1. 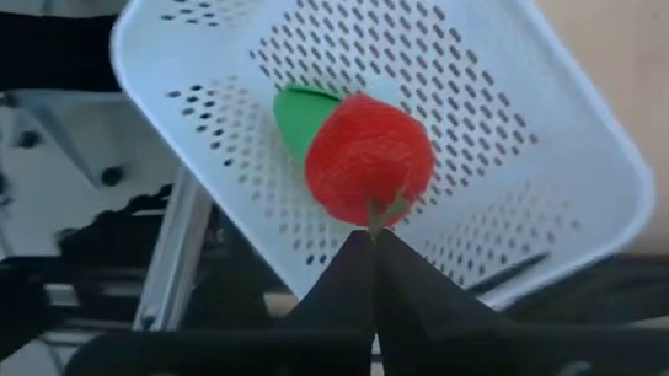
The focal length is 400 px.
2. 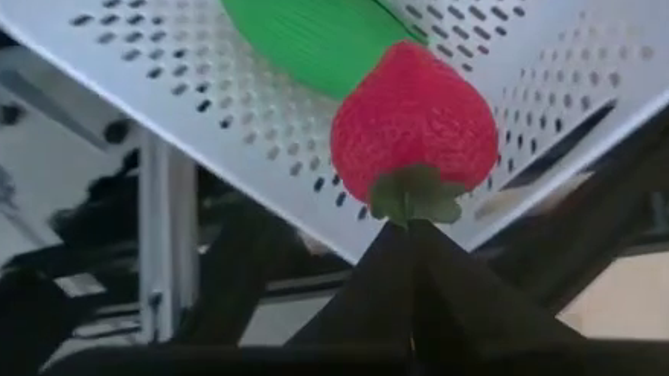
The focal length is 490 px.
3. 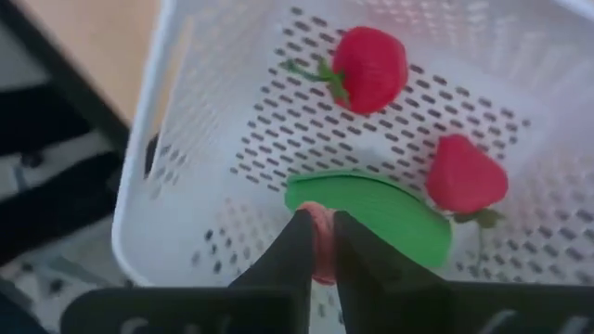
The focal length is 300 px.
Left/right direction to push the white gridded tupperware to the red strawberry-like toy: right.
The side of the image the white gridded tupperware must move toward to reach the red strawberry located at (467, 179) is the right.
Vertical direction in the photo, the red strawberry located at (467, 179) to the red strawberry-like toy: up.
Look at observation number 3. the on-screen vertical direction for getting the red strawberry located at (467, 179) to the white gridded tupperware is up
